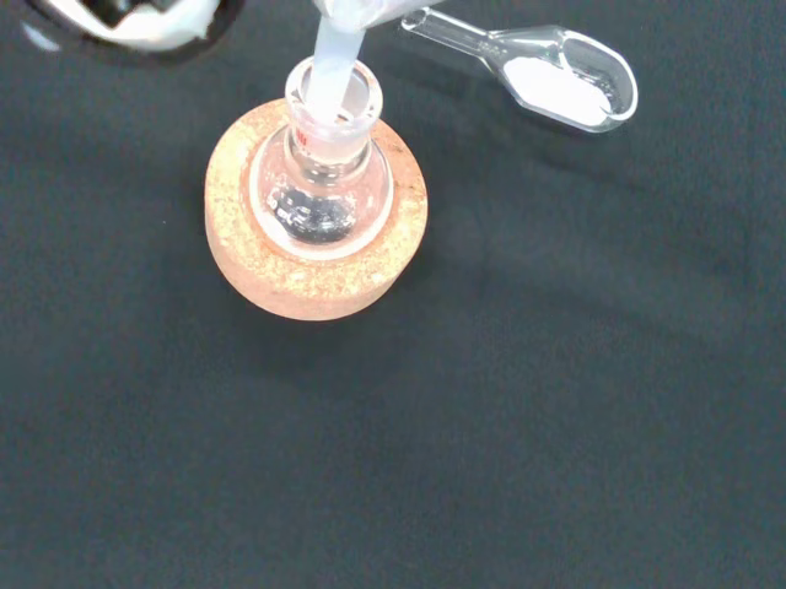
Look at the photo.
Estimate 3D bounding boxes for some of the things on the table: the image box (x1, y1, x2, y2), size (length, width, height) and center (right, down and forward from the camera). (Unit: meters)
- glass weighing scoop: [400, 9, 637, 133], [0.107, 0.032, 0.021], [0.056, -0.100, 0.327] m

